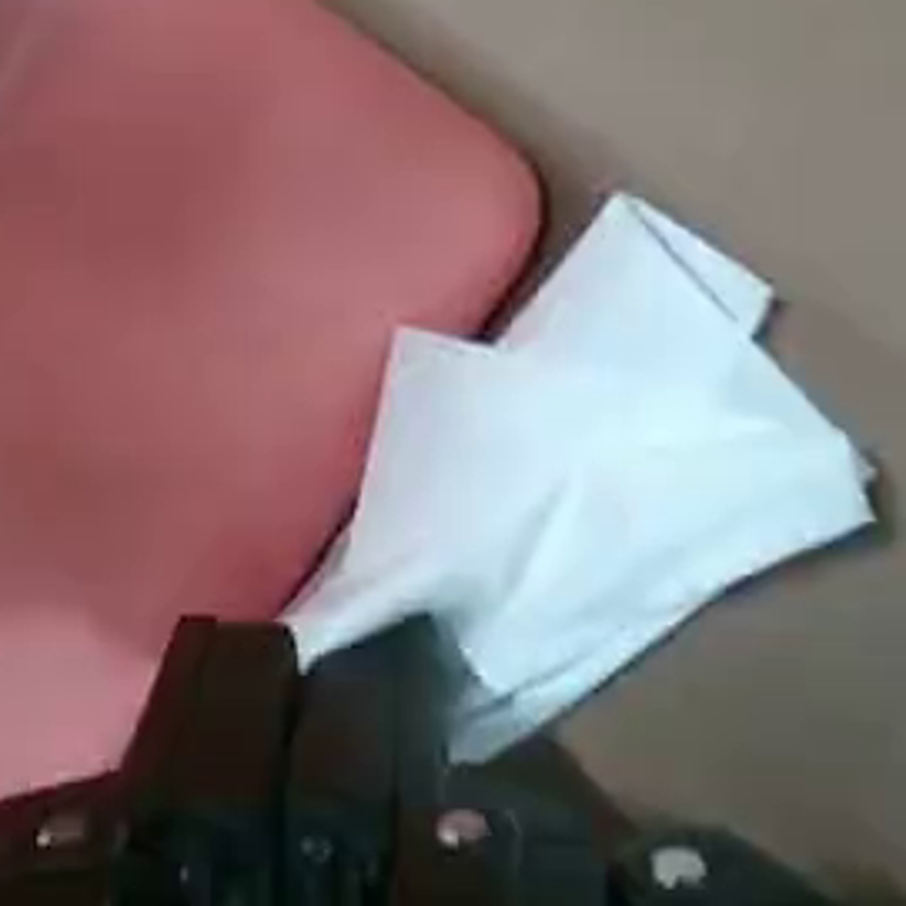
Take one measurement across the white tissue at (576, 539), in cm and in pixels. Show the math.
Real size ≈ 4.8 cm
Edges: (451, 340), (645, 648)
Size in the image = √((645 − 451)² + (648 − 340)²) = 364 px
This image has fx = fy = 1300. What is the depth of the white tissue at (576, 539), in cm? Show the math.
Depth = focal length × real size ÷ size in the image = 1300 × 4.8 ÷ 364 = 17.1 cm
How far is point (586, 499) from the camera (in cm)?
16.8
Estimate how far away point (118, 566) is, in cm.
16.5
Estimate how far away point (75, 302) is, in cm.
13.7
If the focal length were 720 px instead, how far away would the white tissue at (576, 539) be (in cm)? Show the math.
Depth = focal length × real size ÷ size in the image = 720 × 4.8 ÷ 364 = 9.5 cm
